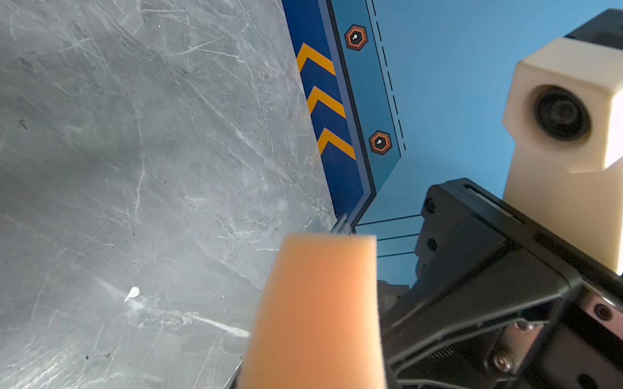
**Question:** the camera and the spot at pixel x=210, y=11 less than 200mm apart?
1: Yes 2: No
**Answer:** 2

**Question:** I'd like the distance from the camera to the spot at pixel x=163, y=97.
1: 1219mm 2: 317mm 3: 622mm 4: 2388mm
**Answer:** 2

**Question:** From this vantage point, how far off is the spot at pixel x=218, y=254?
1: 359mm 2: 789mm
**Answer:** 1

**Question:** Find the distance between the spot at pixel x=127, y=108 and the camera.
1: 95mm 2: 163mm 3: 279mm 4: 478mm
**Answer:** 3

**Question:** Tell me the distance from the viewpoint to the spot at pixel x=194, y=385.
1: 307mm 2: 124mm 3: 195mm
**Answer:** 1

